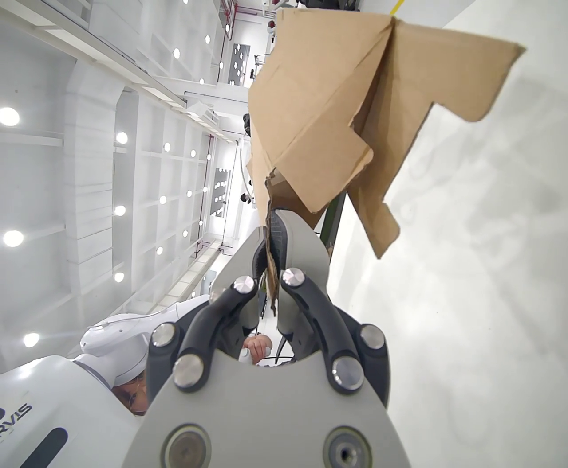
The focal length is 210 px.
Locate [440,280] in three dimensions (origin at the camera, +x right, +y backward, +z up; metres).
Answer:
(0.198, -0.249, -0.069)

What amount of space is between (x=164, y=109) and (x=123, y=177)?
1.96m

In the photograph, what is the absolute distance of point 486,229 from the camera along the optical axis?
0.656 ft

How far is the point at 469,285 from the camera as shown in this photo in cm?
21.0

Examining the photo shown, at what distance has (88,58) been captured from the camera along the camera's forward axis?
10.464 ft

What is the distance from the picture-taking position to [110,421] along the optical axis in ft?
0.89

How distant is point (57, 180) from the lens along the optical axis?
3.21m

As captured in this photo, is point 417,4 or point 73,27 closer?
point 417,4

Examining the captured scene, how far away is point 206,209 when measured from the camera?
694.6cm

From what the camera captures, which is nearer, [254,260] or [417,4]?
[254,260]

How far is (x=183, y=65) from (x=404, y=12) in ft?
17.95

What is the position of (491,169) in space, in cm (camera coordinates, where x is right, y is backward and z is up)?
(22.0, -20.2, 5.7)

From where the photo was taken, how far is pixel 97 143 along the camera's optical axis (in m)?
3.61

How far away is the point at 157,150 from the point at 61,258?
115.04 inches

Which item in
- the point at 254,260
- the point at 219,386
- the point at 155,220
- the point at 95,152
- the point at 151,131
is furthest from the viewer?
the point at 155,220

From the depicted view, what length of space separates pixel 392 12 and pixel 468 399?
251.1 cm

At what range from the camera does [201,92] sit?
15.780ft

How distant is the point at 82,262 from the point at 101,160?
185.0 centimetres

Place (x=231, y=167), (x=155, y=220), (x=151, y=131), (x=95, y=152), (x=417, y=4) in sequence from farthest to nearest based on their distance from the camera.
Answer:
(x=231, y=167) → (x=155, y=220) → (x=151, y=131) → (x=95, y=152) → (x=417, y=4)

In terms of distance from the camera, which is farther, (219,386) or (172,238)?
(172,238)

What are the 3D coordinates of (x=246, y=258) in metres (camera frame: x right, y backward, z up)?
(-0.016, -0.101, -0.016)

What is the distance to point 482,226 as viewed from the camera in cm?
20.5

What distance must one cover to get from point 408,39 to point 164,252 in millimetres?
6443
